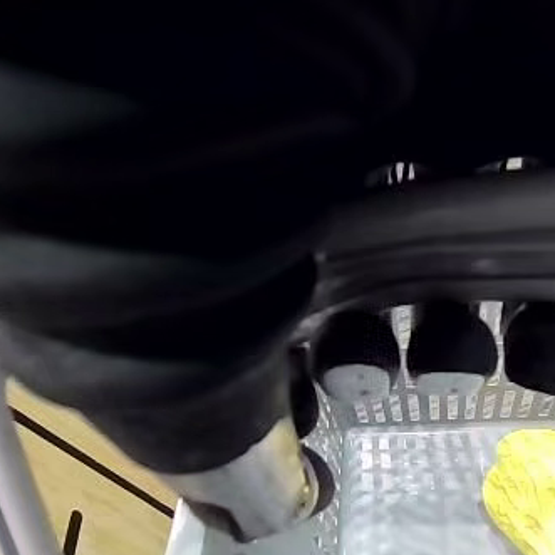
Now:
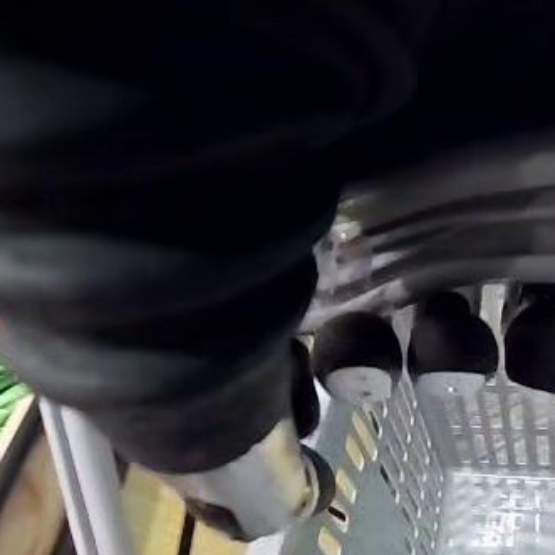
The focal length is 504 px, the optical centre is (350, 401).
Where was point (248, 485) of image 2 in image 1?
on the gripper
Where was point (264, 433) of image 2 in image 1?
on the gripper
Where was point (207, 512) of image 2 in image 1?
on the gripper
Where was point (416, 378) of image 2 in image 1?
on the gripper
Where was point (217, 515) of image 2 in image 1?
on the gripper
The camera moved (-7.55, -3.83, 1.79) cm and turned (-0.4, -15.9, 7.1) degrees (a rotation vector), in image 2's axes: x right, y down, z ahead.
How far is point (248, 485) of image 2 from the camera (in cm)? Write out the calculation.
Same point in image 1: it moves with the camera, so can't triangulate
Estimated depth: about 8.3 cm
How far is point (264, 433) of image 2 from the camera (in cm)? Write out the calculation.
Same point in image 1: it moves with the camera, so can't triangulate
Estimated depth: about 7.6 cm
